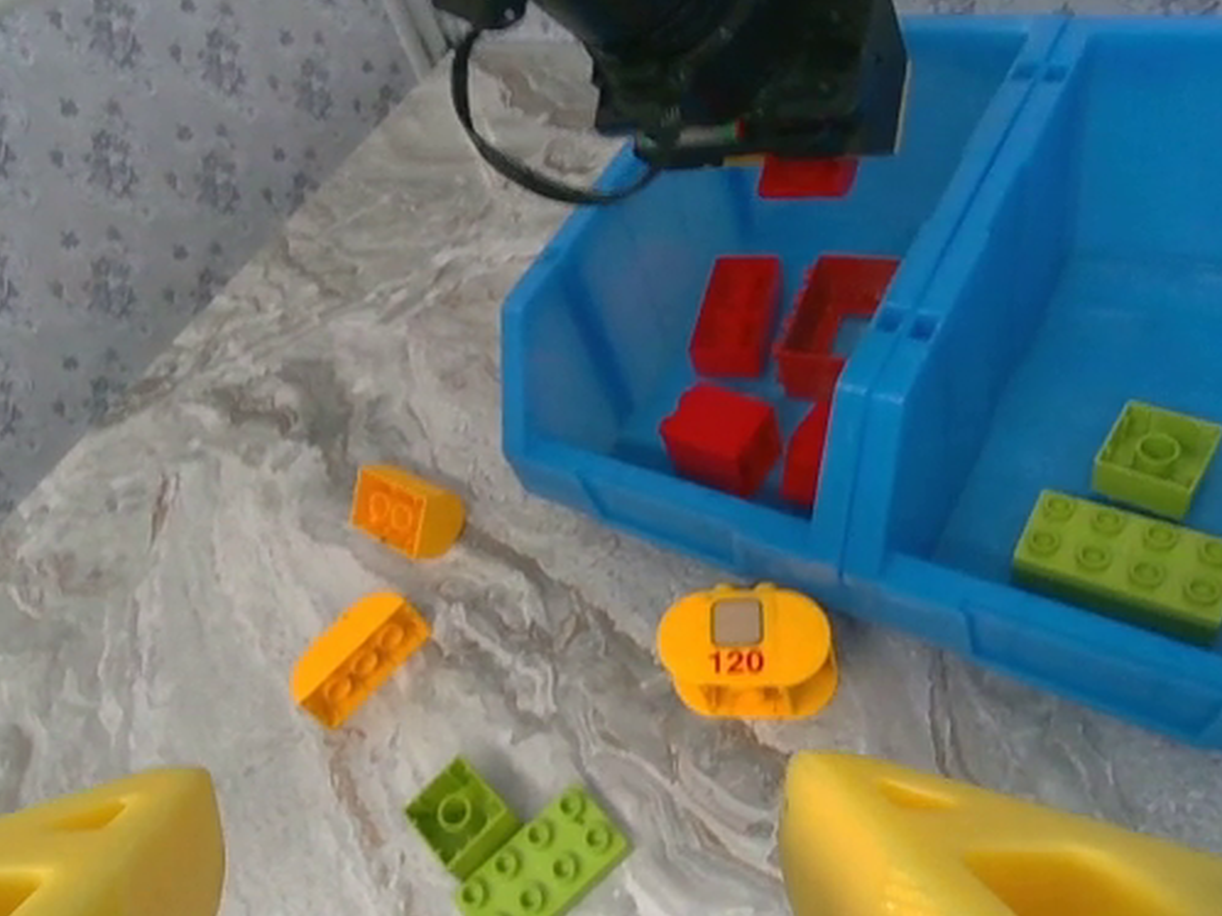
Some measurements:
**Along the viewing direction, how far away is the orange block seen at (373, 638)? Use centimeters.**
42.2

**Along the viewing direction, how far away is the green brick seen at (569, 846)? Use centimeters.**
35.1

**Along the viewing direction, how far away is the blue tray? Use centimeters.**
41.3

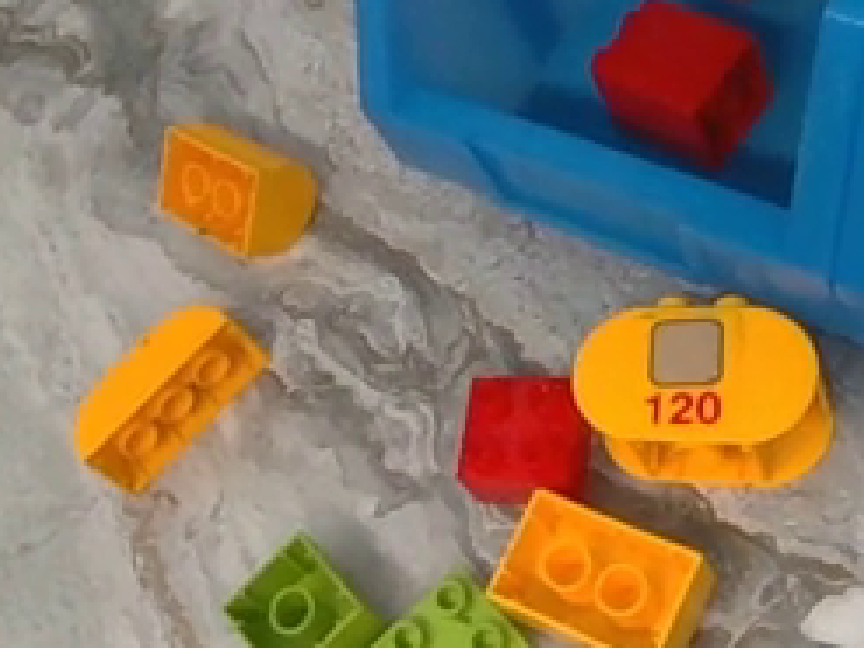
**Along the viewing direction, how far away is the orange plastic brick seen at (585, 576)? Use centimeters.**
34.8

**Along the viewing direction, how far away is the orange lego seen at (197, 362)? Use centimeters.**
43.3

